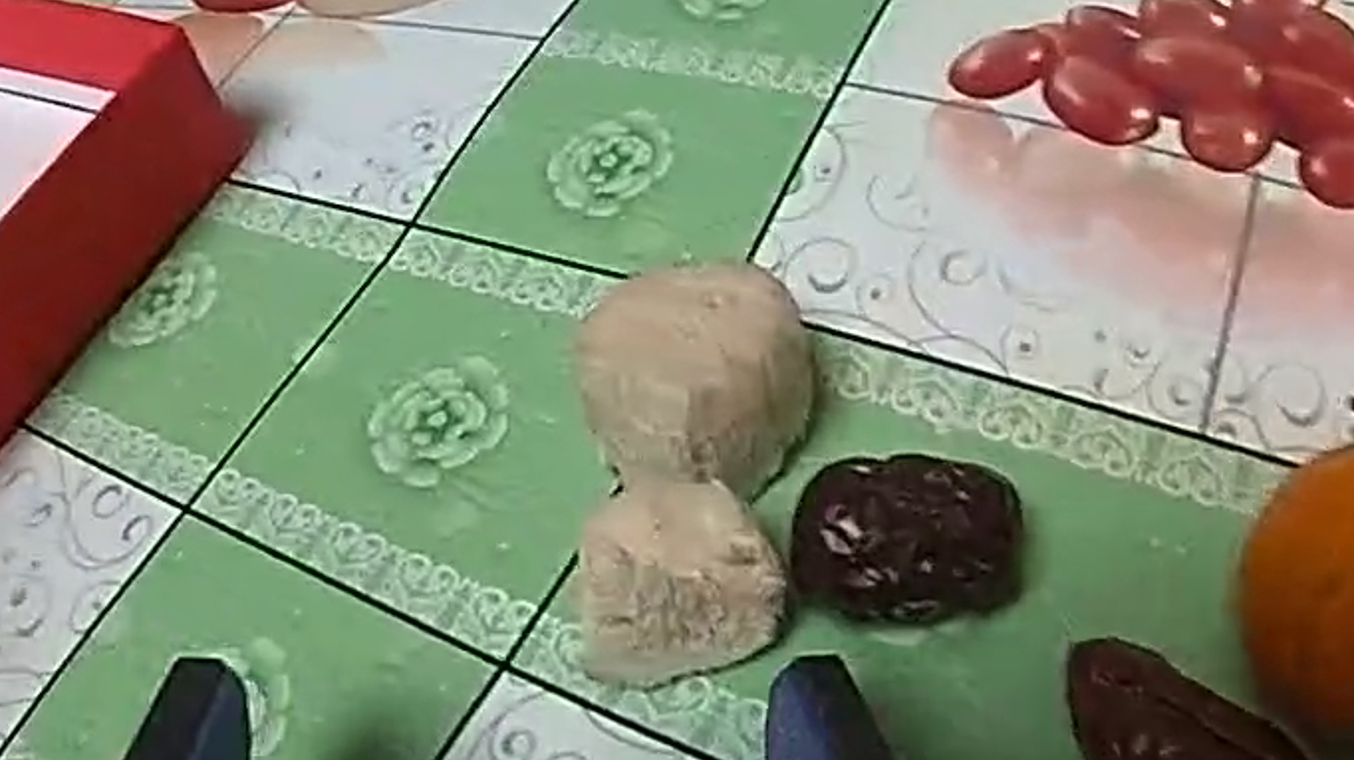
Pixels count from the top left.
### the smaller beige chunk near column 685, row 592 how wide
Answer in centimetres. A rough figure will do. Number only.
2

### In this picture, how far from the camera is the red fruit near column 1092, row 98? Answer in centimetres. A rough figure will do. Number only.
17

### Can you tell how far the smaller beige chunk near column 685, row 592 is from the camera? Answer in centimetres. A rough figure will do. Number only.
13

